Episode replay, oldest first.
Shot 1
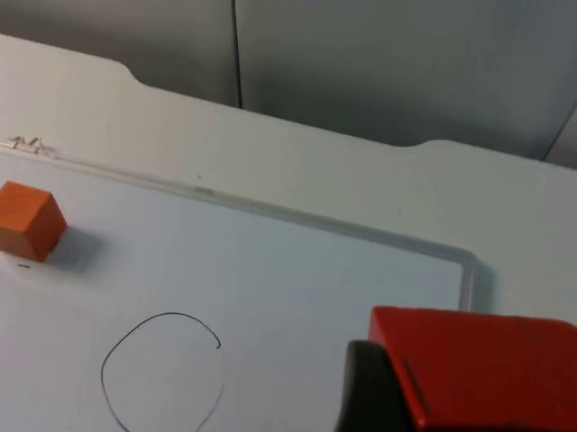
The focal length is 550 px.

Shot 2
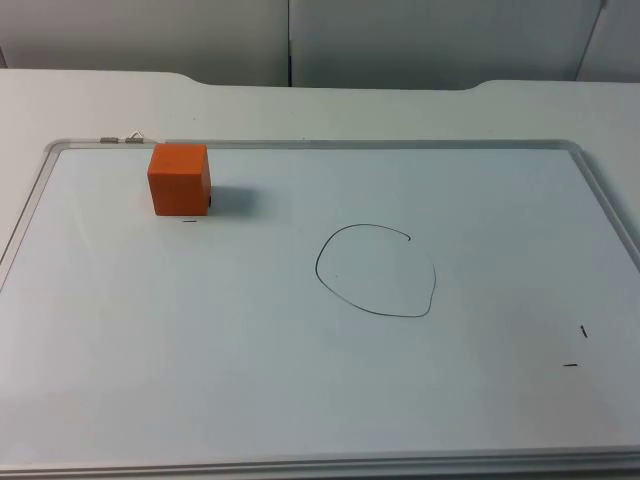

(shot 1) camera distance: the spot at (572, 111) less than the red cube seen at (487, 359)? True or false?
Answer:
false
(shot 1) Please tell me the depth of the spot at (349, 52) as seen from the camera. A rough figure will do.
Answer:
64 cm
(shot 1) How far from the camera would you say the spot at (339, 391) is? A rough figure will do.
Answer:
48 cm
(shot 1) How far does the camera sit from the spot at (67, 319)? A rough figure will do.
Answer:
51 cm
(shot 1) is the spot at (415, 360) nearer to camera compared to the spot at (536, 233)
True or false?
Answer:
true
